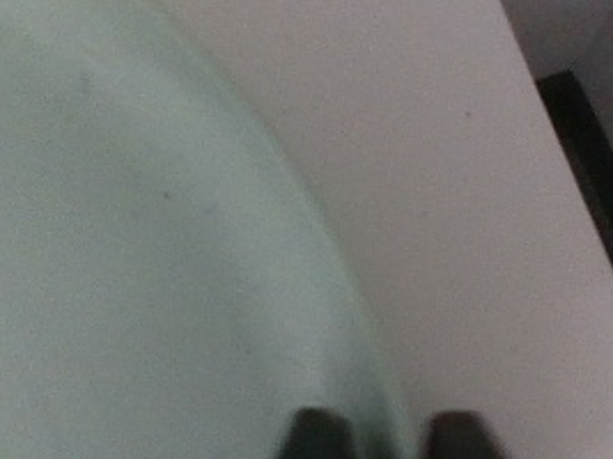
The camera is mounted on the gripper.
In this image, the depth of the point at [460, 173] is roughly 13.0 cm.
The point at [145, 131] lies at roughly 13.0 cm from the camera.
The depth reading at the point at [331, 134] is 13.1 cm.
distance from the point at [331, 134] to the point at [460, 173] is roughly 1.7 cm
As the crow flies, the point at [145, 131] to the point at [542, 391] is 5.9 cm.
